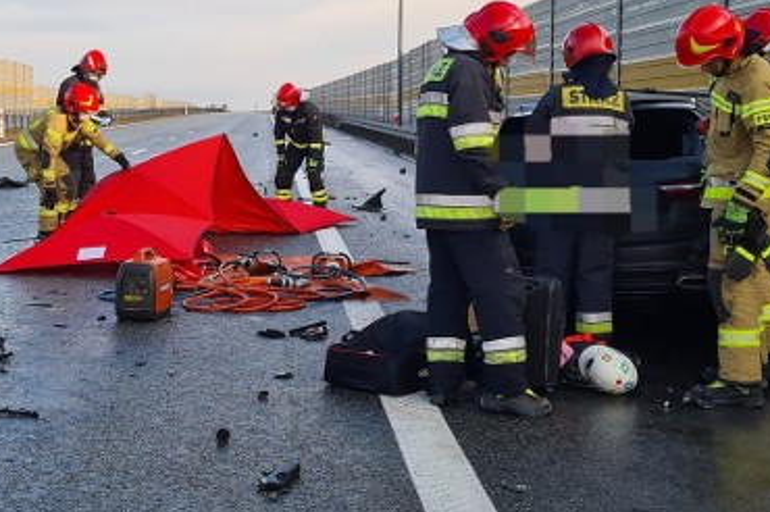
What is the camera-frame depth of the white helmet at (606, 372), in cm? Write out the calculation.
Edges: (575, 369), (638, 369)
Actual span across the line of sight ≈ 31.4 cm
Apparent span = 638 - 575 = 63 px
Focal length ≈ 1130 px
Depth = focal length × actual span / apparent span = 1130 × 31.4 / 63 = 563.2 cm
